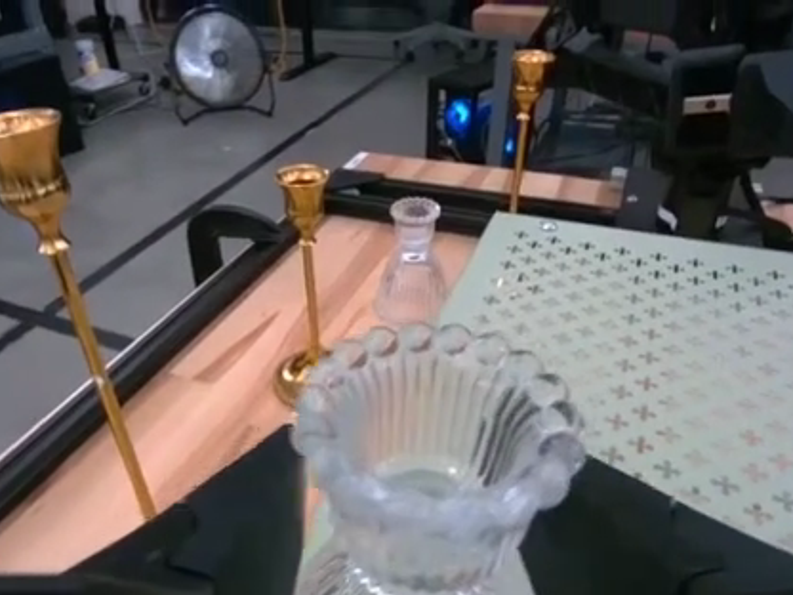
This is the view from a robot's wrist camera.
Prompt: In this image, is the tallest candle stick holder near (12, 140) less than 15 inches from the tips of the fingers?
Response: yes

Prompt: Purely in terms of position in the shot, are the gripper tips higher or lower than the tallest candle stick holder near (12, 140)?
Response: lower

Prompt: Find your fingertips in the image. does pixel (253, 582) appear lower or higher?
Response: lower

